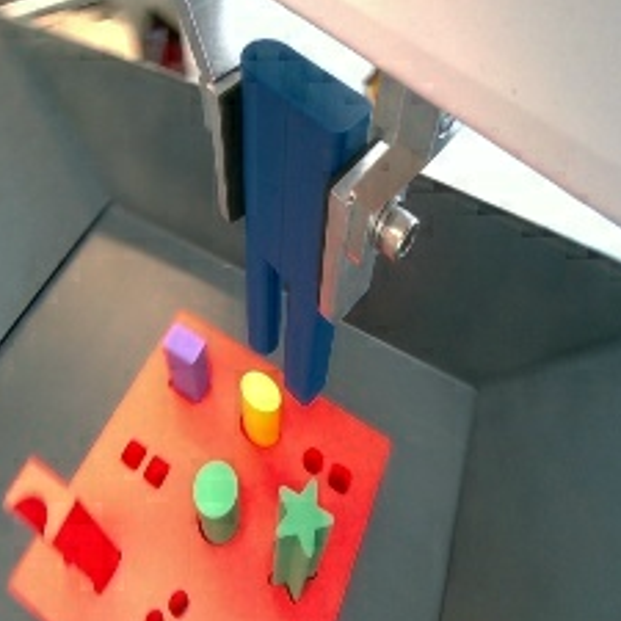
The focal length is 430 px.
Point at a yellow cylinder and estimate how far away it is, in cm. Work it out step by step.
Pixel: (260, 393)
Endpoints: (244, 408), (280, 408)
Size in the image = 280 - 244 = 36 px
True size ≈ 3.0 cm
Distance = focal length × true size / size in the image = 430 × 3.0 / 36 = 35.8 cm
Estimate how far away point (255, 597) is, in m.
0.33
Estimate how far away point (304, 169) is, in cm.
12.2
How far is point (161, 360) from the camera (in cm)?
41.9
